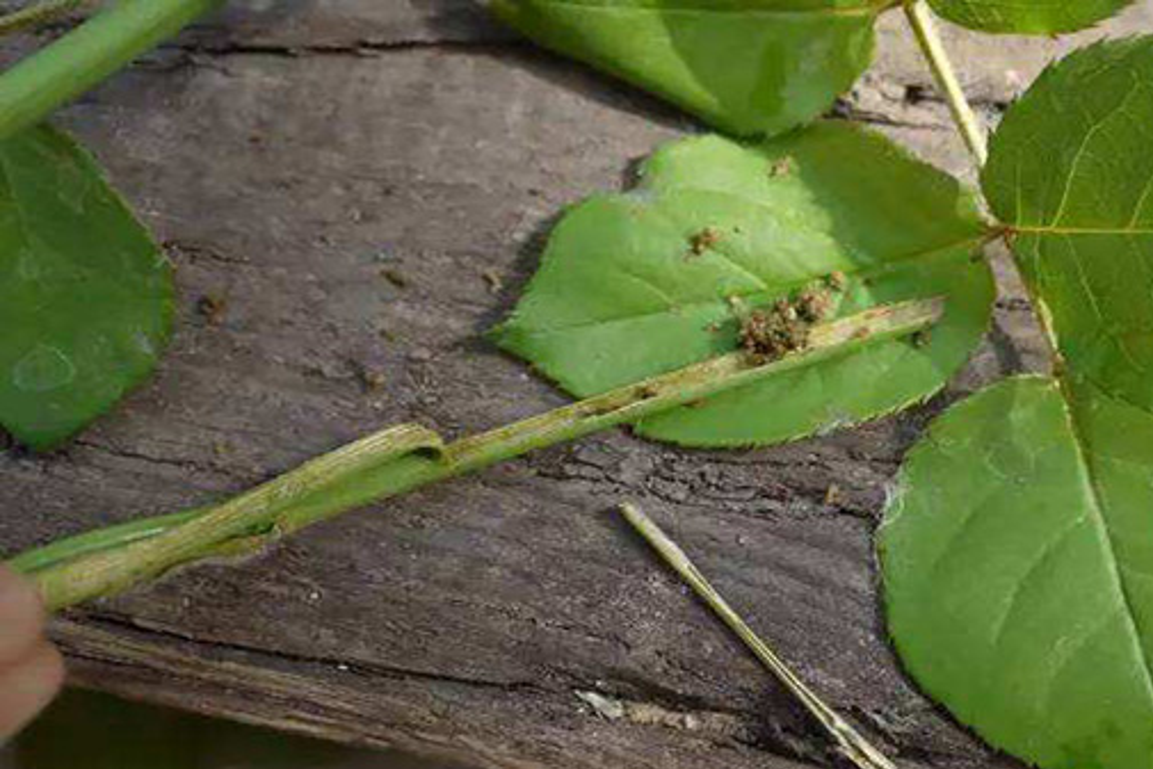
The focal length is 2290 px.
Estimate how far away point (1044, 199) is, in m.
0.19
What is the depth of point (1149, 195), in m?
0.18
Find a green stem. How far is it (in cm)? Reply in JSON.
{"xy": [414, 471], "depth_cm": 19.7}
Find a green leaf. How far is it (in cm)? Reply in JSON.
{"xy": [759, 256], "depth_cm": 20.0}
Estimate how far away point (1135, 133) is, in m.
0.18
